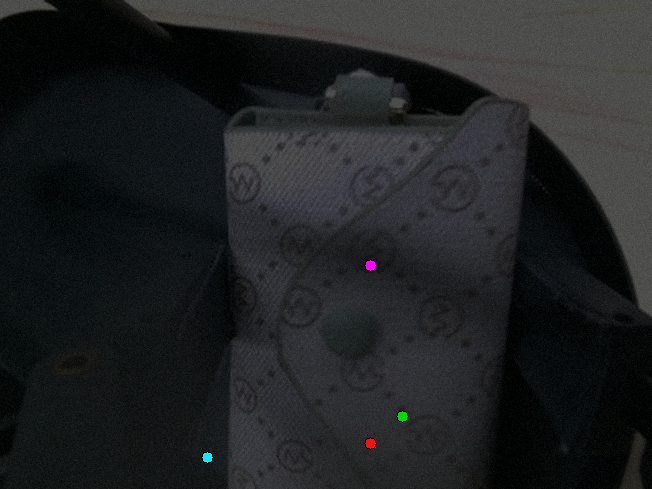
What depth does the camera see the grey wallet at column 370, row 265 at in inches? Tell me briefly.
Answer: 3.2 inches from the camera.
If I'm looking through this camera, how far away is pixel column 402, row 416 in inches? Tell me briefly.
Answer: Roughly 3.4 inches from the viewpoint.
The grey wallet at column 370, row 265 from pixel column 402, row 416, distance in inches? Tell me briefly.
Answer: Somewhere around 1.2 inches.
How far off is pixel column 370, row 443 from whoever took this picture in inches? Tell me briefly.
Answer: I'd say 3.4 inches.
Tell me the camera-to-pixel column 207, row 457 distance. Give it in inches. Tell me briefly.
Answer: Maybe 5.7 inches.
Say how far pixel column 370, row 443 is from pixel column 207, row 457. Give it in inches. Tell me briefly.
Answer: About 3.2 inches, straight-line.
